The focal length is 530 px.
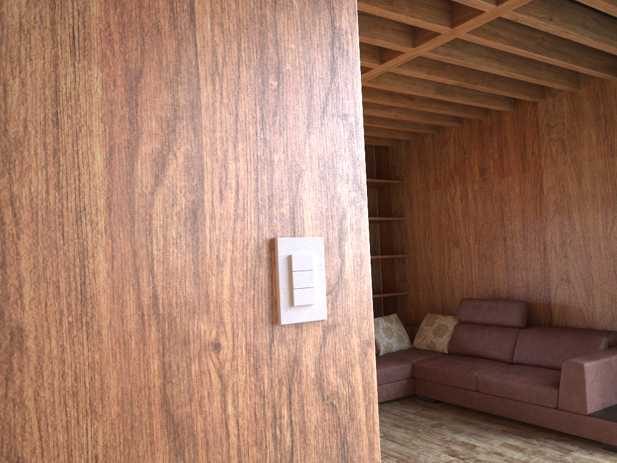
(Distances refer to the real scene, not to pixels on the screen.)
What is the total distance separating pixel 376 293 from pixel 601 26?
10.1ft

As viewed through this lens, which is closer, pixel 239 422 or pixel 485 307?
pixel 239 422

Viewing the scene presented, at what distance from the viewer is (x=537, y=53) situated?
316 centimetres

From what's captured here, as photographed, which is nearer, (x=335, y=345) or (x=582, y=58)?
(x=335, y=345)

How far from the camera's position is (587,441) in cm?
315

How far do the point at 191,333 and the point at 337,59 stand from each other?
0.48 m

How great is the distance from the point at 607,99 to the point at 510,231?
122 cm

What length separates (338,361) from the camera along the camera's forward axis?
82 centimetres

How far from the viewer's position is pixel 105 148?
0.65m

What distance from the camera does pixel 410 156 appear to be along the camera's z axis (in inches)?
212

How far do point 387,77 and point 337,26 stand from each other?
9.48 feet

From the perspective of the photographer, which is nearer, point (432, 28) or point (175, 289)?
point (175, 289)

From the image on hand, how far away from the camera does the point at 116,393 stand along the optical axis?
64 centimetres

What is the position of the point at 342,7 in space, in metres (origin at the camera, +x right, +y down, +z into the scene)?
(0.04, -0.37, 0.87)

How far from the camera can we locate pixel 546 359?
147 inches

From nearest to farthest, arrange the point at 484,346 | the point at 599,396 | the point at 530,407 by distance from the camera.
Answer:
1. the point at 599,396
2. the point at 530,407
3. the point at 484,346

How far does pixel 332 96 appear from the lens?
85 cm

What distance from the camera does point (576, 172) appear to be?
393 cm

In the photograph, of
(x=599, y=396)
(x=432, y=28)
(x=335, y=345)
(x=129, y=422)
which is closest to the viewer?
(x=129, y=422)

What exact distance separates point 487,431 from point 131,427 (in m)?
3.22

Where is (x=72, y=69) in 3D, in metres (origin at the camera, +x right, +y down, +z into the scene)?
(-0.29, -0.20, 0.64)

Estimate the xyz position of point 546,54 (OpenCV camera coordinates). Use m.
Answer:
(1.37, -1.08, 3.21)

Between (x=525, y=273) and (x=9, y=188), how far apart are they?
4235mm
